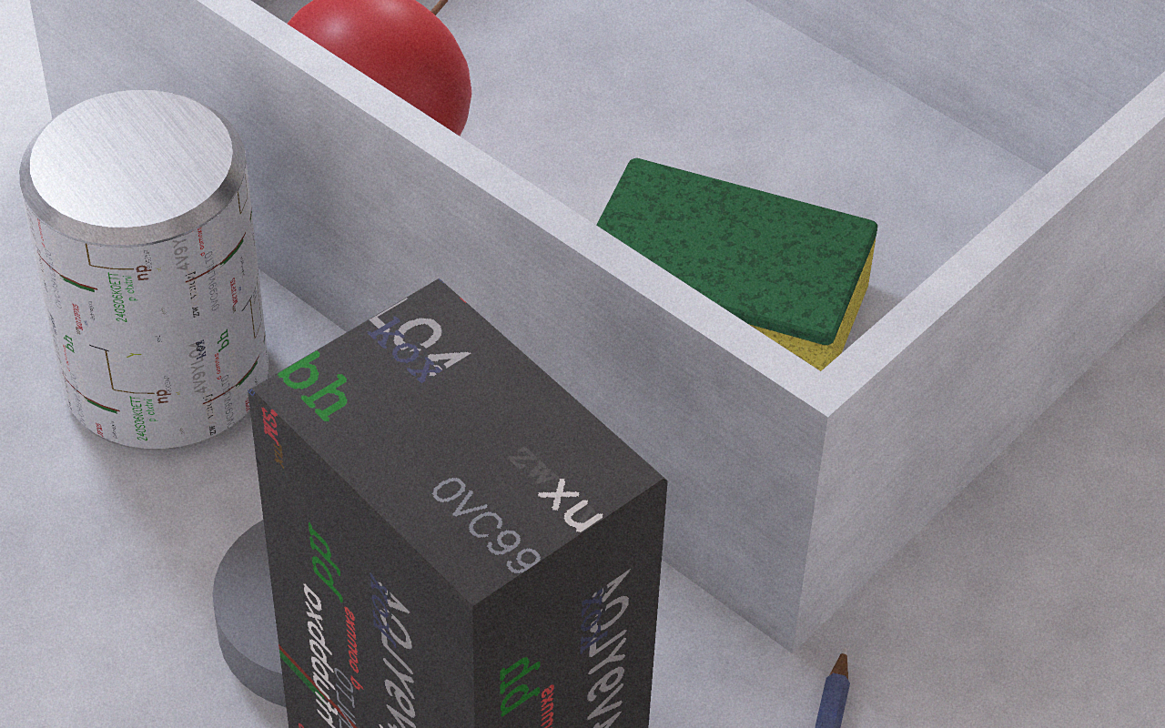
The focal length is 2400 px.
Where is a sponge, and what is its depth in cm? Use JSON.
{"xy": [750, 253], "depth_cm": 86.8}
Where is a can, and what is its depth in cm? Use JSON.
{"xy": [147, 267], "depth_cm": 77.6}
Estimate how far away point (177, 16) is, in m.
0.843
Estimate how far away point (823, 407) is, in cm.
70.9
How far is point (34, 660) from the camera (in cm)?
78.7
